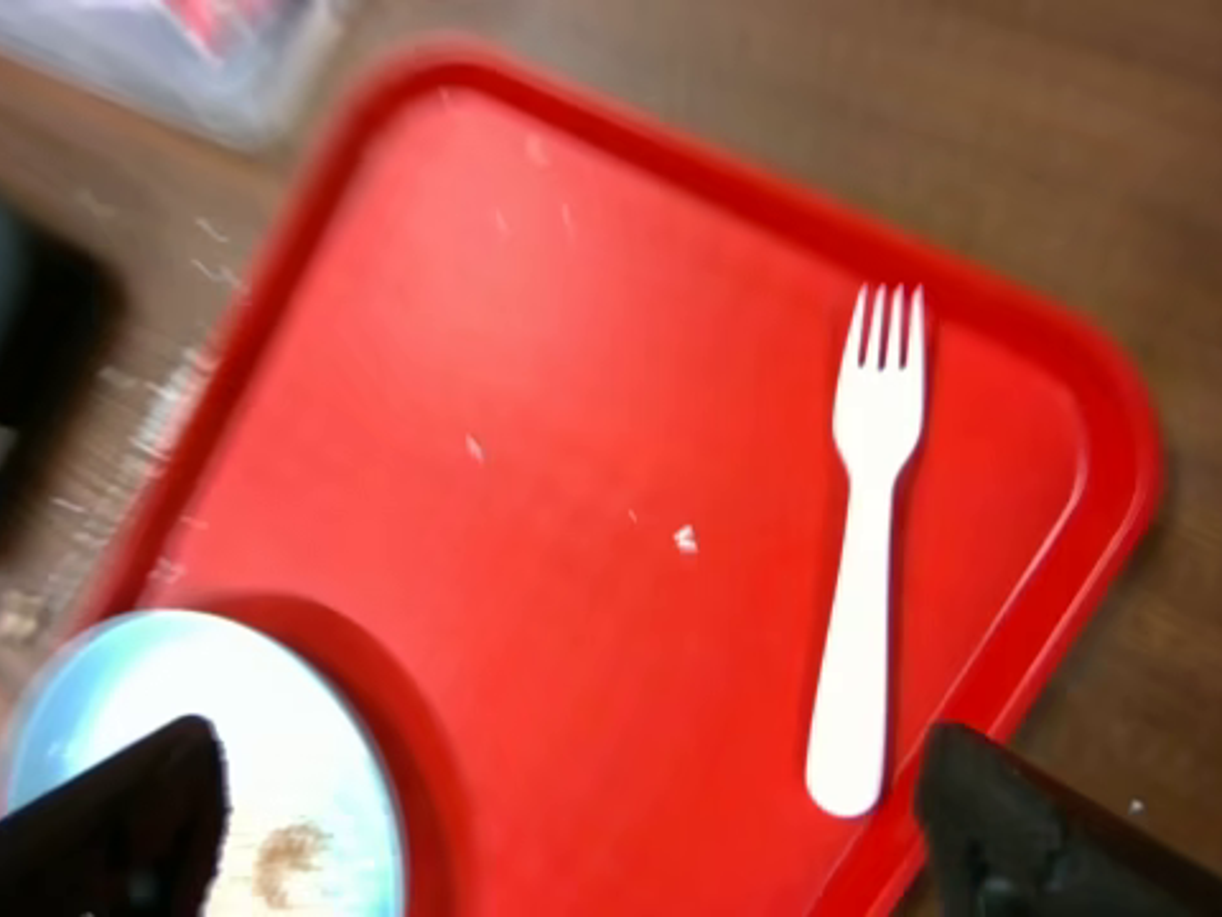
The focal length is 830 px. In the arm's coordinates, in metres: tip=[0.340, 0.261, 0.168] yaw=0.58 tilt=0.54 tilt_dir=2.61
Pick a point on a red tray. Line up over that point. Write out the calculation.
Red tray: at (518, 390)
Spot straight below the gripper: (716, 593)
Error right in the picture ≈ -0.071 m
Error up in the picture ≈ 0.069 m
Picture right, in the arm's axes = (cos(yaw), sin(yaw)) = (cos(0.58), sin(0.58)) = (0.836, 0.548)
Picture up, in the arm's axes = (-sin(yaw), cos(yaw)) = (-0.548, 0.836)
Move = error right · picture right + error up · picture up = -0.071 · (0.836, 0.548) + 0.069 · (-0.548, 0.836) = (-0.097, 0.019) m
Goal = tip + move = (0.340, 0.261) + (-0.097, 0.019) = (0.243, 0.280) m
Length of the move = √((-0.097)² + 0.019²) = 0.099 m
Lined up to begin with (within 0.02 m)? 0.099 ≥ 0.02, so no
